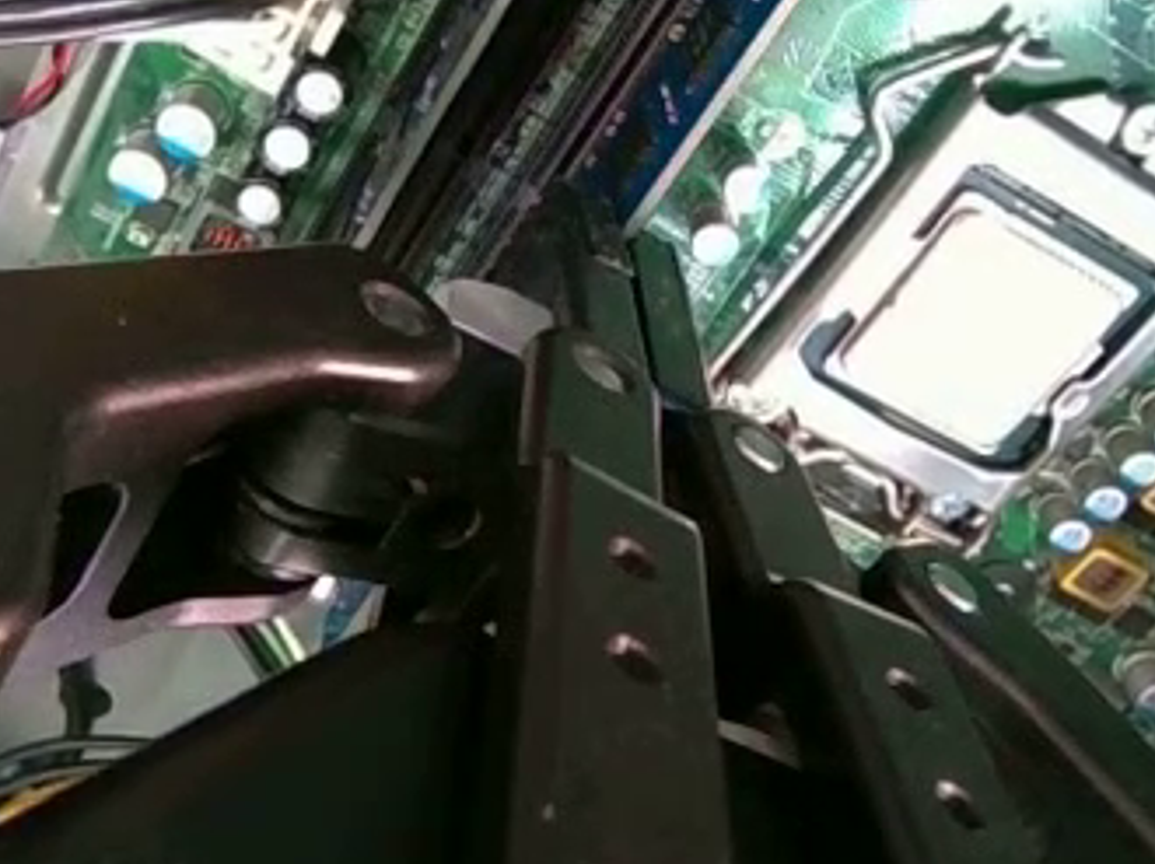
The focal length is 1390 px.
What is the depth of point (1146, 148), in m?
0.179
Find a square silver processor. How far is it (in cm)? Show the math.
Position in the image: (999, 278)
Opposite edges: (851, 452), (1119, 143)
Size in the image = √((1119 - 851)² + (452 - 143)²) = 409 px
Actual size ≈ 5.6 cm
Distance from the camera = focal length · actual size / size in the image = 1390 · 5.6 / 409 = 19.0 cm
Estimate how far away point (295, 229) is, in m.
0.185
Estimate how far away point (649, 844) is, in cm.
7.3
